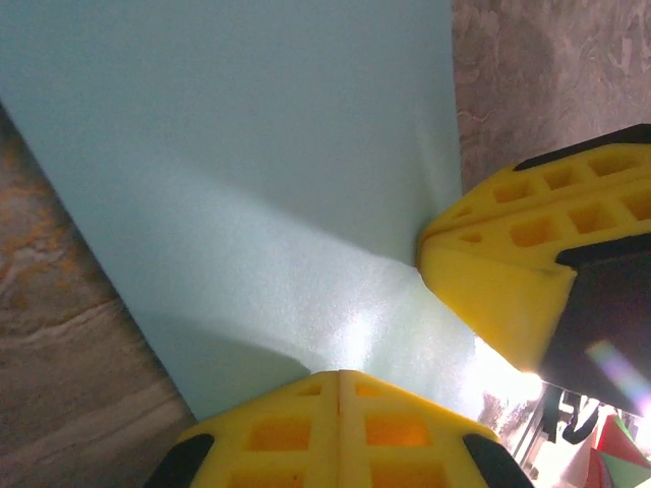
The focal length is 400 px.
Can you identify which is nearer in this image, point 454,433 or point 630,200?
point 454,433

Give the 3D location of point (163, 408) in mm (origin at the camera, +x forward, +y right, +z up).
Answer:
(66, -28, -27)

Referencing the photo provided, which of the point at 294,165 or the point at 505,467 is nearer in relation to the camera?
the point at 505,467

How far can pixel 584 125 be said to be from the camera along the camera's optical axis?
0.215m

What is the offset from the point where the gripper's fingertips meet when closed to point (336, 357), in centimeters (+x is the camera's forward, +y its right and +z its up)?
(0.5, 0.0, 0.7)

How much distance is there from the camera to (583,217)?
0.301 ft

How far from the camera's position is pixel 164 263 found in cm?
6.1

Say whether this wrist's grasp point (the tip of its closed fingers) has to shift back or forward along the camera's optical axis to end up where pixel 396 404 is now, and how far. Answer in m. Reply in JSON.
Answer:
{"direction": "back", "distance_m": 0.020}

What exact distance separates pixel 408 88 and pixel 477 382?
0.138 m

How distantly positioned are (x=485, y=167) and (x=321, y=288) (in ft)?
0.265

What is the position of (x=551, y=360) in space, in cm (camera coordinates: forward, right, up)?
(9.3, 5.2, -2.7)

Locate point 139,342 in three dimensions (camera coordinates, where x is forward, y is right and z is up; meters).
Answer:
(0.061, -0.029, -0.015)

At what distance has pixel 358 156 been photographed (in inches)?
3.46

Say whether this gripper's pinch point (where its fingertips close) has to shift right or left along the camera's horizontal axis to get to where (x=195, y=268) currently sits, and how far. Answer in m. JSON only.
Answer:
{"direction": "left", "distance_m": 0.023}

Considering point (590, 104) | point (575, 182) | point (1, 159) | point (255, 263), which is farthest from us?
point (590, 104)

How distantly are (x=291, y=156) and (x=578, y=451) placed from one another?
0.620 meters

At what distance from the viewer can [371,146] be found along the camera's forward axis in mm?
90

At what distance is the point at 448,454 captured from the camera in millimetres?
58

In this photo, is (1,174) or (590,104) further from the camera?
(590,104)

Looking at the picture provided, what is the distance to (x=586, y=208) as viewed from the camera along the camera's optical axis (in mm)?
91

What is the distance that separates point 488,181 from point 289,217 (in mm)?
69

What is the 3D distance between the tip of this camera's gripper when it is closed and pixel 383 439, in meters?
0.022

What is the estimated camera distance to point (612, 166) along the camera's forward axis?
104 millimetres

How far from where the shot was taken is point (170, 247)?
0.061m

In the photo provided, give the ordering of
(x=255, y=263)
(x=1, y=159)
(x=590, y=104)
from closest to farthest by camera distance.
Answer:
(x=1, y=159), (x=255, y=263), (x=590, y=104)

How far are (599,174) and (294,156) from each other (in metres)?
0.085
